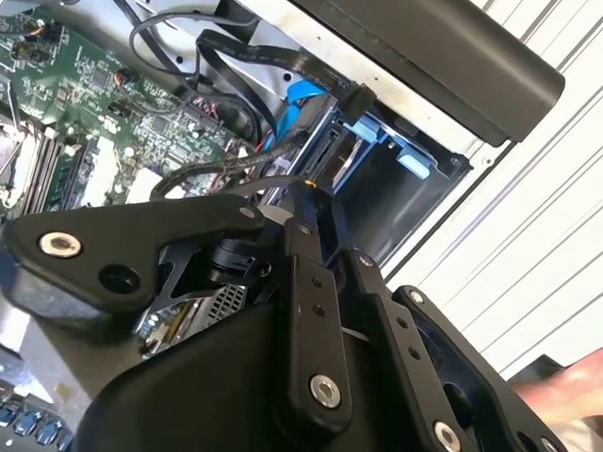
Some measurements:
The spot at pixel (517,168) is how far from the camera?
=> 32.6 centimeters
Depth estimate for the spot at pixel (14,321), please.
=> 6.6 centimeters
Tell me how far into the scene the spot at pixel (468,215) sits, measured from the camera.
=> 35.1 centimeters
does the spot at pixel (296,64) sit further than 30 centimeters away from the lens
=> no
